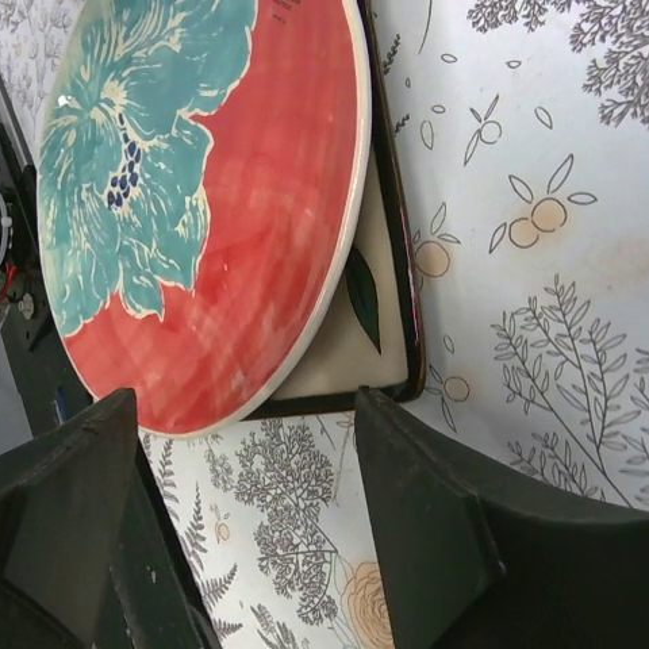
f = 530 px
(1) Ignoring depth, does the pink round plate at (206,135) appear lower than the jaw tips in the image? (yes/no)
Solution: No
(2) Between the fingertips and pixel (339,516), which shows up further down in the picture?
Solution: Pixel (339,516)
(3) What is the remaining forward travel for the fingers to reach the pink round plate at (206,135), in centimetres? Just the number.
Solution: 12.4
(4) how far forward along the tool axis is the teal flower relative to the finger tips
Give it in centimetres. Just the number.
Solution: 17.2
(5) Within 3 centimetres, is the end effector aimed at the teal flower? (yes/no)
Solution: No
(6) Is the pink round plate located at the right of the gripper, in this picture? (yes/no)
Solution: No
